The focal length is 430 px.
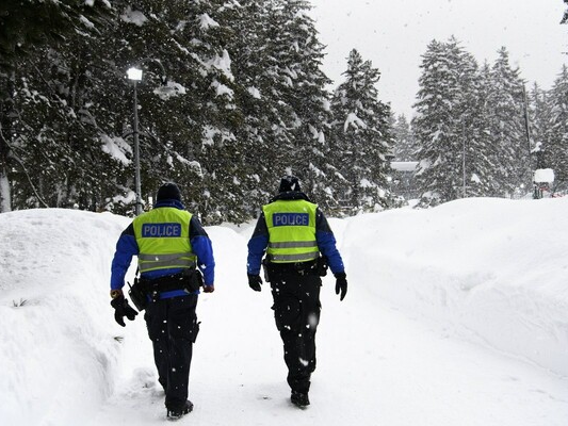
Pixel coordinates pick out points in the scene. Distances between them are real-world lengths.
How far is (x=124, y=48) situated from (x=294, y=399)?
13760mm

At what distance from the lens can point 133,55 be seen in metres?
14.5

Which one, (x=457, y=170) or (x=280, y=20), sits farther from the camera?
(x=457, y=170)

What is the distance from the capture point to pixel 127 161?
13.8 meters

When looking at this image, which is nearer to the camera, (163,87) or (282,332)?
(282,332)

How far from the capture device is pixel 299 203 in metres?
4.36

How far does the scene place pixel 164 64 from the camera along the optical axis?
1645 cm

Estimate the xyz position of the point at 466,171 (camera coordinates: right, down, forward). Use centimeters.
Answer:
(1638, -369, 3873)

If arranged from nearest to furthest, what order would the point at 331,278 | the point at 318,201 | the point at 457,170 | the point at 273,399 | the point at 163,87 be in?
the point at 273,399 → the point at 331,278 → the point at 163,87 → the point at 318,201 → the point at 457,170

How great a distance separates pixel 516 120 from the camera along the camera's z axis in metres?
51.7

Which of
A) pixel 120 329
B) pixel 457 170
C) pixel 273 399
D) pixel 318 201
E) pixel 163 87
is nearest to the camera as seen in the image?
pixel 273 399

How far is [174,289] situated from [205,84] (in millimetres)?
15728

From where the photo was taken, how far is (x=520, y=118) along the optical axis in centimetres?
5346

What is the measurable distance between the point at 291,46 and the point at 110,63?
627 inches

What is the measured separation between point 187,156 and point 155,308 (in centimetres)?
1532

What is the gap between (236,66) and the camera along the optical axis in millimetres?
24147

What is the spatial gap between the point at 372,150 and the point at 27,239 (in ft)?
90.5

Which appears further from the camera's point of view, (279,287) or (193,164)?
(193,164)

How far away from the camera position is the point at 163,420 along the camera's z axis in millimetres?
3678

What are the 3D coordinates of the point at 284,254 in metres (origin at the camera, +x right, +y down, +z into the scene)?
(0.00, 0.41, 4.30)

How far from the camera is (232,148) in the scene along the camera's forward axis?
2008cm

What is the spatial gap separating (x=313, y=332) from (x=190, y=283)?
1.31 meters

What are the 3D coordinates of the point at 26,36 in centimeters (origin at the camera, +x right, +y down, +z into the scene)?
(-283, -194, 483)
